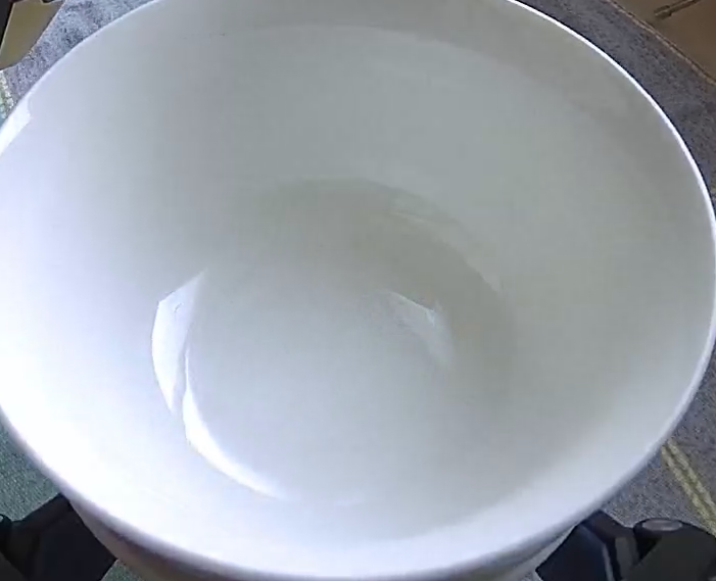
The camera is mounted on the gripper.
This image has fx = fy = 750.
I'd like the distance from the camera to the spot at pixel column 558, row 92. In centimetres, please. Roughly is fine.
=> 12 centimetres
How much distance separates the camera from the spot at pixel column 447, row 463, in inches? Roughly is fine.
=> 5 inches
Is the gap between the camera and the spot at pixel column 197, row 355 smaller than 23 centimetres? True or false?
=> true
